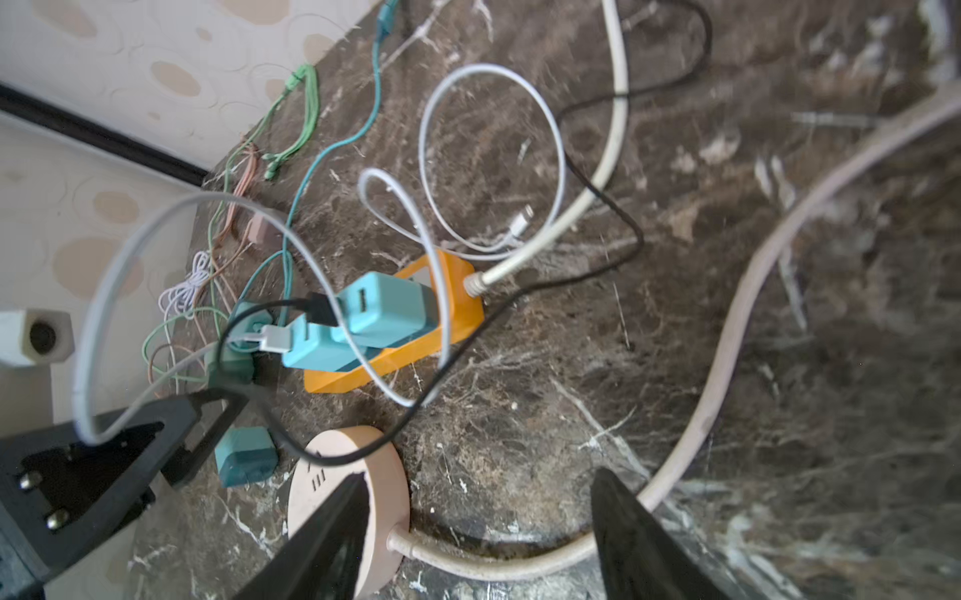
1. The orange power strip seen at 322,382, the teal plug seen at 245,453: which is nearer to the fingertips?
The orange power strip.
